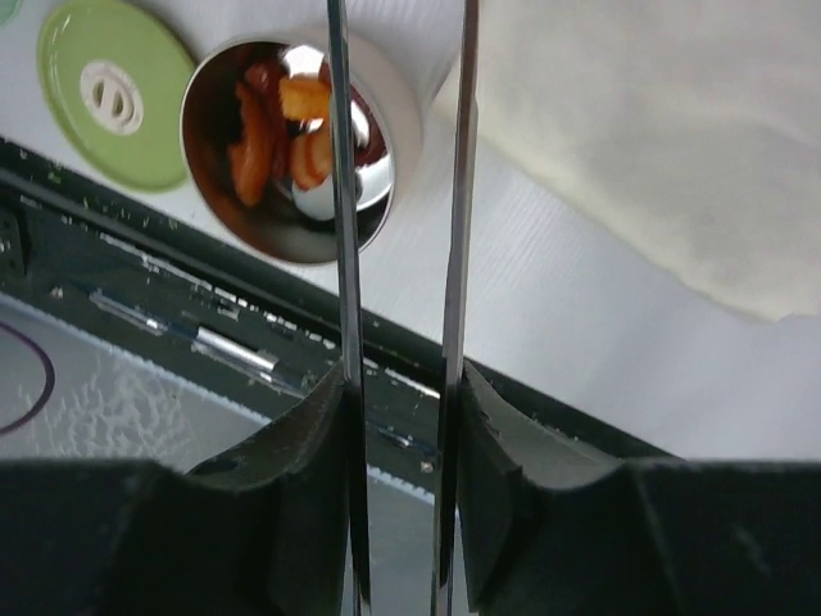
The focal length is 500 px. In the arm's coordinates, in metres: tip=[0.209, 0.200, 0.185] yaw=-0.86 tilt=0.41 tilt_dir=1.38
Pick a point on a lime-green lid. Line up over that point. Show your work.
Lime-green lid: pixel (116, 71)
Going straight down, the gripper lands at: (483, 182)
Gap right in the image ≈ -0.225 m
Gap up in the image ≈ 0.055 m
Image right, in the arm's axes = (cos(yaw), sin(yaw)) = (cos(-0.86), sin(-0.86)) = (0.652, -0.758)
Image up, in the arm's axes = (-sin(yaw), cos(yaw)) = (0.758, 0.652)
Move = gap right × image right + gap up × image up = -0.225 × (0.652, -0.758) + 0.055 × (0.758, 0.652) = (-0.105, 0.206) m
Target = tip + move = (0.209, 0.200) + (-0.105, 0.206) = (0.104, 0.406) m
Length of the move = √((-0.105)² + 0.206²) = 0.231 m
Already lined up (within 0.02 m)? 0.231 ≥ 0.02, so no
